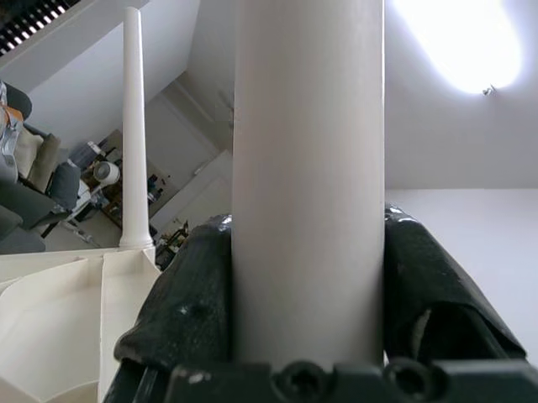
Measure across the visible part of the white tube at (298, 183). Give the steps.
Physical size ≈ 3.1 cm
Edges: (233, 183), (383, 183)
Size in pixels = 383 - 233 = 150 px
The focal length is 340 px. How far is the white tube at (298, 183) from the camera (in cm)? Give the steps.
Distance = focal length × physical size / size in pixels = 340 × 3.1 / 150 = 7.0 cm
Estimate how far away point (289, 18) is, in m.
0.07
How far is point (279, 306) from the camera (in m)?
0.07
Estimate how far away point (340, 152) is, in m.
0.07
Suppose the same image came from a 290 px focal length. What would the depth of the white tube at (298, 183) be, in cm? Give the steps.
Distance = focal length × physical size / size in pixels = 290 × 3.1 / 150 = 6.0 cm
